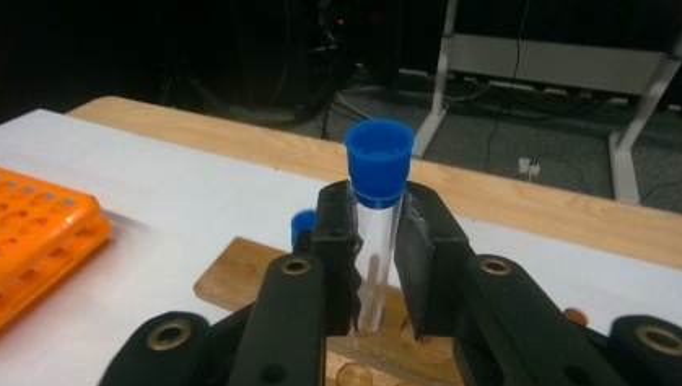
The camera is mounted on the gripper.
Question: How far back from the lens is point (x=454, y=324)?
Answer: 7.9 cm

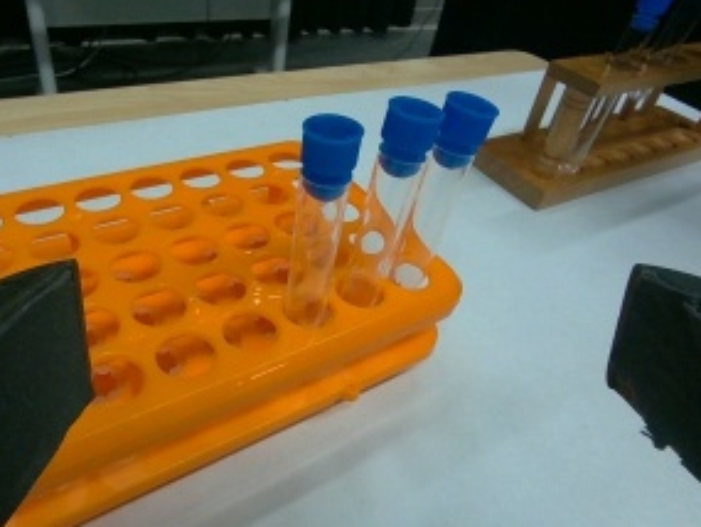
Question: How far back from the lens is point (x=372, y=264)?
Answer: 18.5 cm

